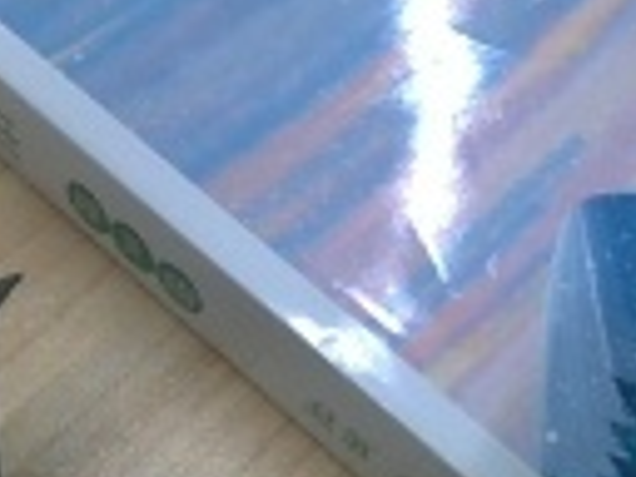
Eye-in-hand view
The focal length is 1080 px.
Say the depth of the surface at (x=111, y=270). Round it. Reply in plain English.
12 cm.

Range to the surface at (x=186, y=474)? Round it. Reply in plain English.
11 cm.

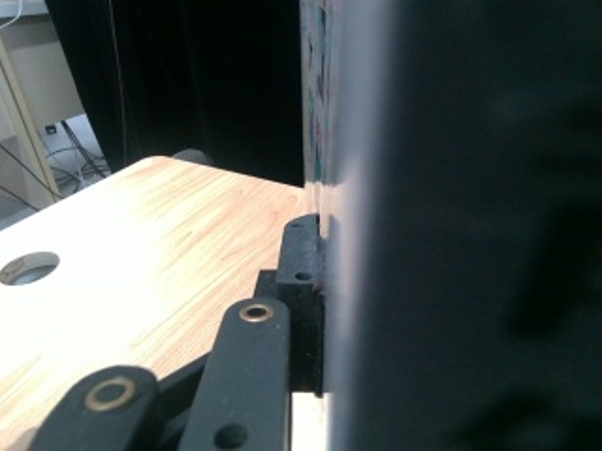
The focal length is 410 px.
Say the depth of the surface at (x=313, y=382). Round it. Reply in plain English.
9 cm.

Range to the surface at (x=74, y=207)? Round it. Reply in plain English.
47 cm.

